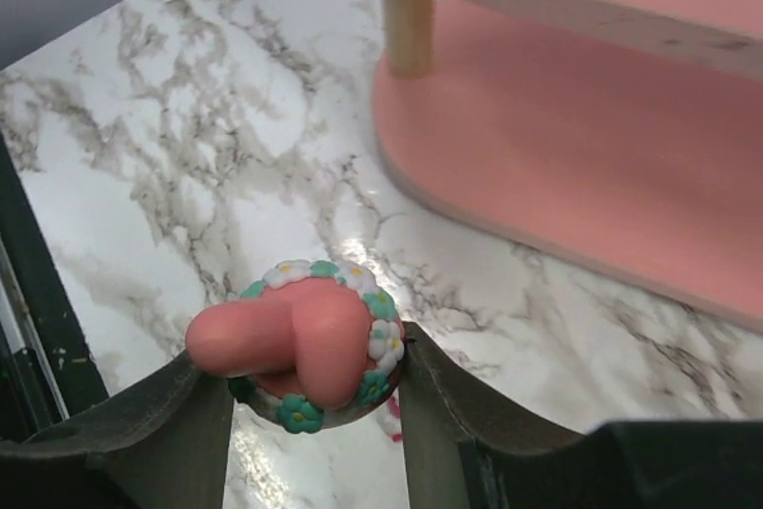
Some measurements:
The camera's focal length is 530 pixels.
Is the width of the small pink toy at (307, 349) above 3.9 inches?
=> No
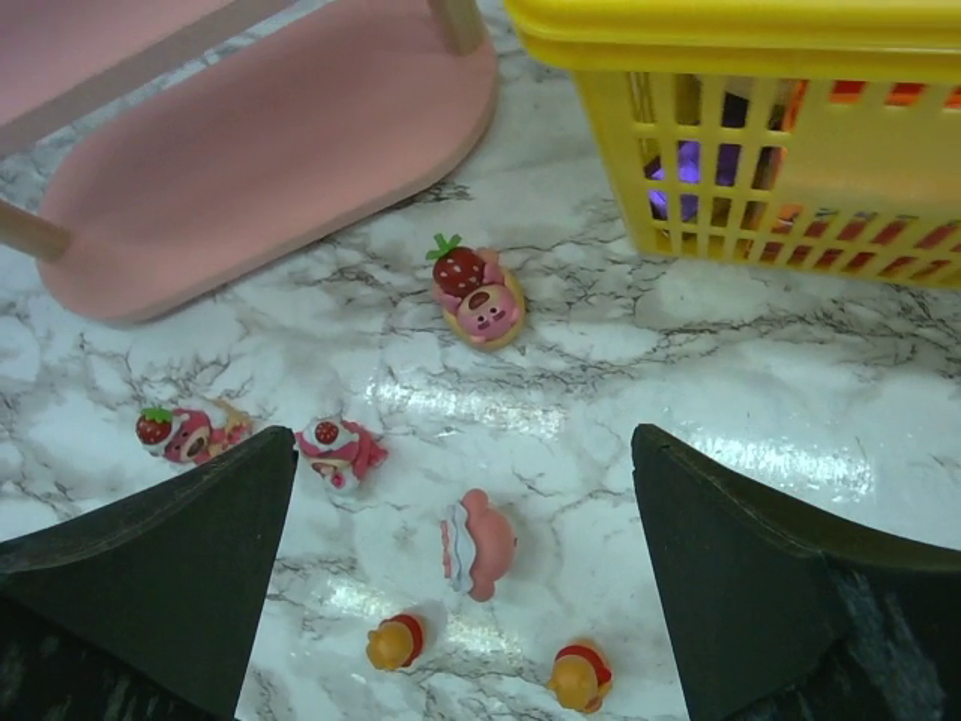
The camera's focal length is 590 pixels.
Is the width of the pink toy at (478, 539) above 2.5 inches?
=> No
